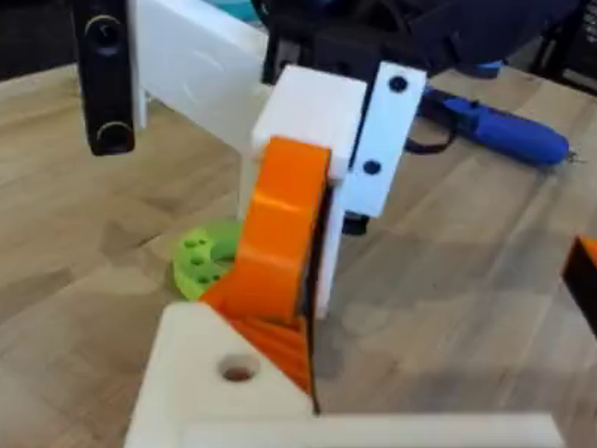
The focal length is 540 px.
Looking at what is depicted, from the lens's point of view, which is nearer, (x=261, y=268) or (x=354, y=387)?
(x=261, y=268)

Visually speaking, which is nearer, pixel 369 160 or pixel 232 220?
pixel 369 160

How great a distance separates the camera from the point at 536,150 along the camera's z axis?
0.624m

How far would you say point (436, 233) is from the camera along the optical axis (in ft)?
1.646

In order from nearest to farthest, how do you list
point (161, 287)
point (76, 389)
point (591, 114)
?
point (76, 389) → point (161, 287) → point (591, 114)

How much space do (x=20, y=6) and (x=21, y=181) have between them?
134.09 inches

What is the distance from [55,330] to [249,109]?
0.204 metres

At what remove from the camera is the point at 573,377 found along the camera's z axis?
0.383m

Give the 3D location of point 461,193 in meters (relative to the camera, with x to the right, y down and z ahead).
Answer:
(0.173, -0.032, 0.569)

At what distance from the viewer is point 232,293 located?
15.2 cm

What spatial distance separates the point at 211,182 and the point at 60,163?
5.47 inches

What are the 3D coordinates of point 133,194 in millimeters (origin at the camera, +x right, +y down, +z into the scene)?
(-146, -26, 486)

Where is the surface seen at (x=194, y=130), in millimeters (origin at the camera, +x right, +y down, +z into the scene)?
(-113, -101, 595)

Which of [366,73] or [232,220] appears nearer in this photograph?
[366,73]

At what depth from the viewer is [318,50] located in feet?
0.716

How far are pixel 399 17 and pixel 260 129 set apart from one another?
4.89 inches

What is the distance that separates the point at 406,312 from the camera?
412 millimetres

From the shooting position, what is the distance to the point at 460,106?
664 mm

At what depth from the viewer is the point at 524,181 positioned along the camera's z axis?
611mm

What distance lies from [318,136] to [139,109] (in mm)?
189

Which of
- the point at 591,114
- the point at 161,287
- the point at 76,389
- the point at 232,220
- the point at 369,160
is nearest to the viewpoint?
the point at 369,160

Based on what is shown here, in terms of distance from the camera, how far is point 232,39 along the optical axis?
25.6 cm

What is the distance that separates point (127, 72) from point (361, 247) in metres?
0.243
